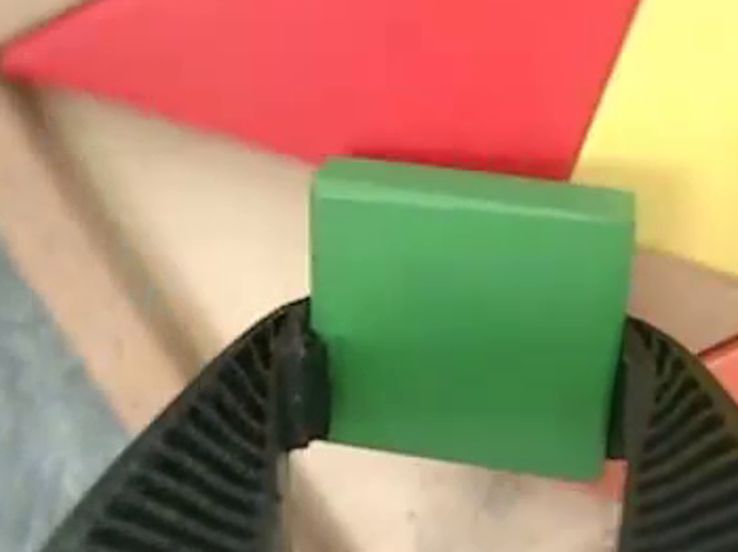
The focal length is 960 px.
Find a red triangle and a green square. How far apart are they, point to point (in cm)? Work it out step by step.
Red triangle: at (429, 7), depth ~ 11.1 cm
Green square: at (471, 291), depth ~ 10.9 cm
Difference across the image ~ 3.3 cm
Depth difference = 11.1 - 10.9 = 0.2 cm
Straight-line distance = sqrt(difference across the image**2 + depth difference**2) = sqrt(3.3**2 + 0.2**2) = 3.3 cm
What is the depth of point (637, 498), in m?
0.093
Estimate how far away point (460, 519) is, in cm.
14.0
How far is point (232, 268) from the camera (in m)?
0.128
